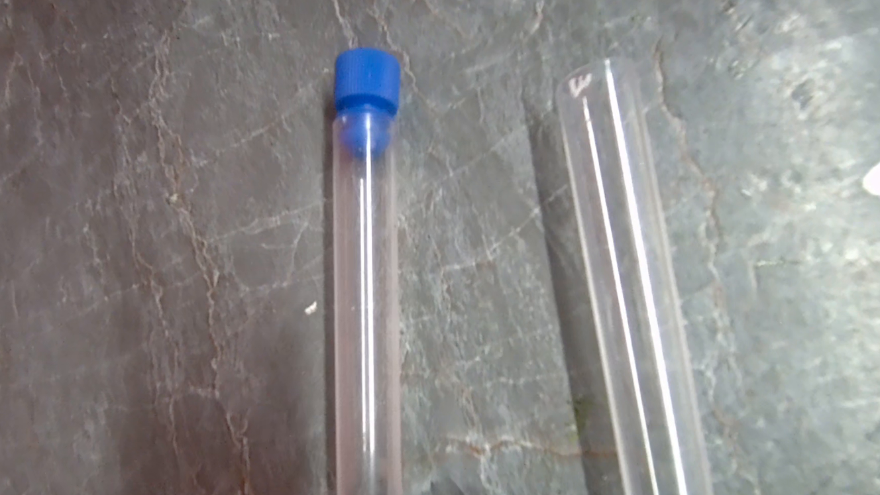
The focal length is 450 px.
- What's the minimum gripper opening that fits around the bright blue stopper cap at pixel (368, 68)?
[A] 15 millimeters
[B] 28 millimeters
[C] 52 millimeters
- [A] 15 millimeters
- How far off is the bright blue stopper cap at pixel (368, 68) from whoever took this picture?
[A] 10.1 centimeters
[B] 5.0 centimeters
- [A] 10.1 centimeters
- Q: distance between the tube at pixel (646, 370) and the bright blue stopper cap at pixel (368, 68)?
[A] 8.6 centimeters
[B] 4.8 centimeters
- [A] 8.6 centimeters
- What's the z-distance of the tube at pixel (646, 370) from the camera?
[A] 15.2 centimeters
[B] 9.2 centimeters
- [B] 9.2 centimeters
